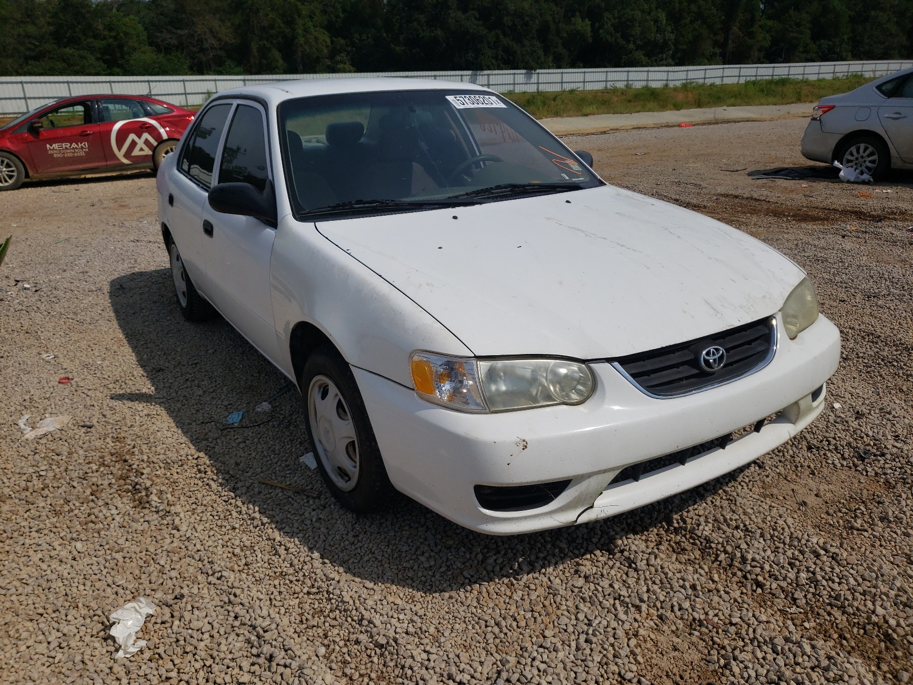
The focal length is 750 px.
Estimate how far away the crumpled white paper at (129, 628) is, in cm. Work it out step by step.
Opposite edges: (138, 597), (123, 657)
True size ≈ 21.1 cm
Apparent size = √((138 − 123)² + (657 − 597)²) = 62 px
Distance from the camera = focal length × true size ÷ apparent size = 750 × 21.1 ÷ 62 = 255.2 cm
